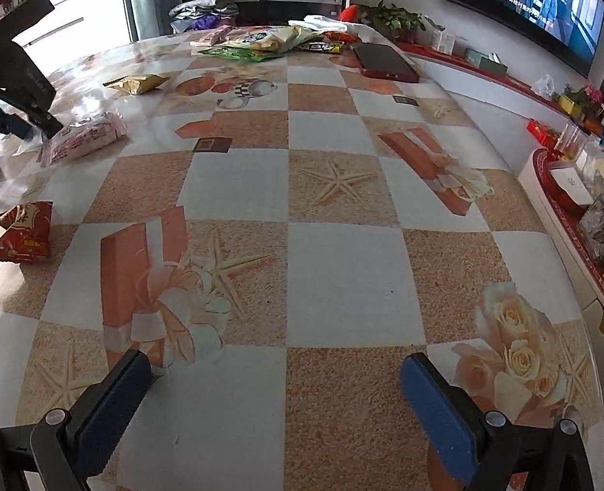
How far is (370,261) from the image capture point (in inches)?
5.62

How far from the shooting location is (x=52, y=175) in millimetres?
175

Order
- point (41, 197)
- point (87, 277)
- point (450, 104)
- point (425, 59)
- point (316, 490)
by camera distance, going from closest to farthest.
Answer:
point (316, 490)
point (87, 277)
point (41, 197)
point (450, 104)
point (425, 59)

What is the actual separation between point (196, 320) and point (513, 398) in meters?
0.15

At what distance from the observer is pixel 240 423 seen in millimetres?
93

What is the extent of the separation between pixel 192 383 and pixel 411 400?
83 millimetres

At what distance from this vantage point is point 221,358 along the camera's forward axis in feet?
0.35

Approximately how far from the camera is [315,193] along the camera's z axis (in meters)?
0.17

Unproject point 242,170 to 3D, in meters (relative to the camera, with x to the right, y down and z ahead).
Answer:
(-0.036, -0.047, 0.179)

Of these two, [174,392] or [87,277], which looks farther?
[87,277]

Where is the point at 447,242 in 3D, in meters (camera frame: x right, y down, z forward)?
(0.081, -0.003, 0.154)

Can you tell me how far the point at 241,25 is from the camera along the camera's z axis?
130.3cm

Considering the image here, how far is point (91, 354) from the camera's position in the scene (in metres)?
0.10

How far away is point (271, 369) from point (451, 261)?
4.21 inches

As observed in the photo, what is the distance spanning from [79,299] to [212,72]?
29.2 centimetres

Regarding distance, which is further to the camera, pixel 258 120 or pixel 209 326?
pixel 258 120

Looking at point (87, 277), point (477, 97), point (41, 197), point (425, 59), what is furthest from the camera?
point (477, 97)

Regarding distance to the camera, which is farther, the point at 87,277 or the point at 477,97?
the point at 477,97

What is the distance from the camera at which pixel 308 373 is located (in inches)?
4.25

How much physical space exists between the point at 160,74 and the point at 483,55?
7.380 feet

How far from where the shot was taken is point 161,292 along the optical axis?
0.405ft

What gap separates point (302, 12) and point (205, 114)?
1.75 metres

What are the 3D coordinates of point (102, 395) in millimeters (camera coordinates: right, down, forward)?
(-59, 44, 66)
